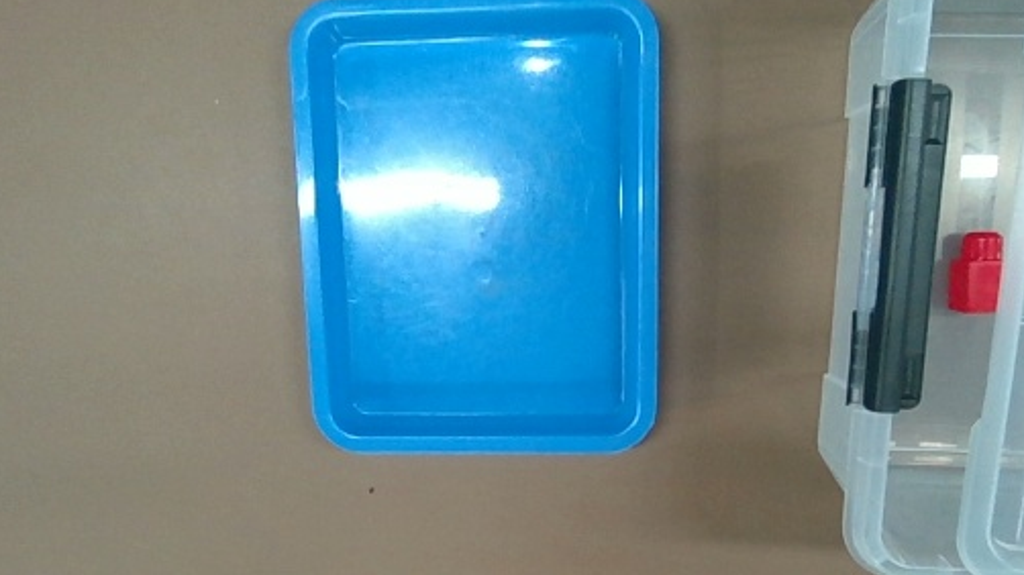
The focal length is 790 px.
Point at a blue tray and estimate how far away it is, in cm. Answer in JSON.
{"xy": [480, 127], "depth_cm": 58.9}
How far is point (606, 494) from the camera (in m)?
0.637
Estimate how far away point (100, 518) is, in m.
0.664
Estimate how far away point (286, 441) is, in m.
0.643
